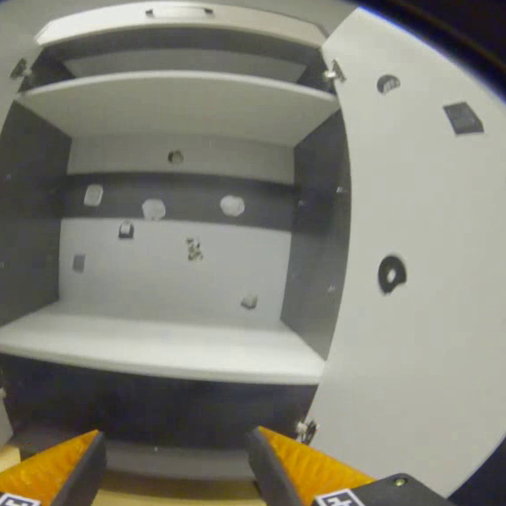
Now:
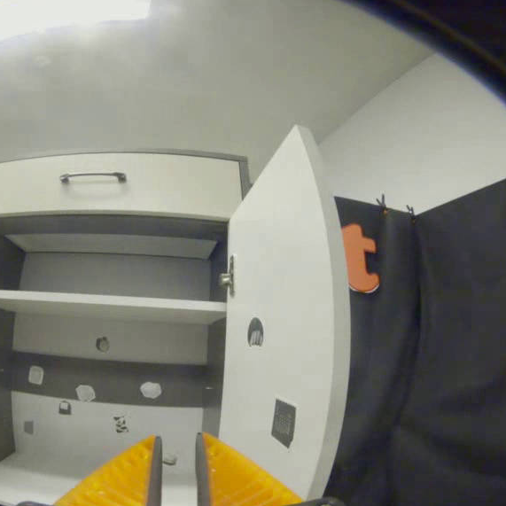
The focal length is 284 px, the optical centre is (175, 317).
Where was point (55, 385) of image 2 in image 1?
[116, 204]
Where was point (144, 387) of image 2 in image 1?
[224, 202]
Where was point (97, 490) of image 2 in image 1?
moved
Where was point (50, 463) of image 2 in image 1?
[103, 305]
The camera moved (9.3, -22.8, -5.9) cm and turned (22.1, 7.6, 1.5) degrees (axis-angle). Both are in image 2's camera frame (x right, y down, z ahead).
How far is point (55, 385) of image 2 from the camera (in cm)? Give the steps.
Match in image 1: (116, 204)
Lens distortion: too large to triangulate
Depth by eye ≈ 63.9 cm
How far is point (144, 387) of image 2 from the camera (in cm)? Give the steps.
Match in image 1: (224, 202)
Lens distortion: too large to triangulate
Depth by eye ≈ 65.7 cm
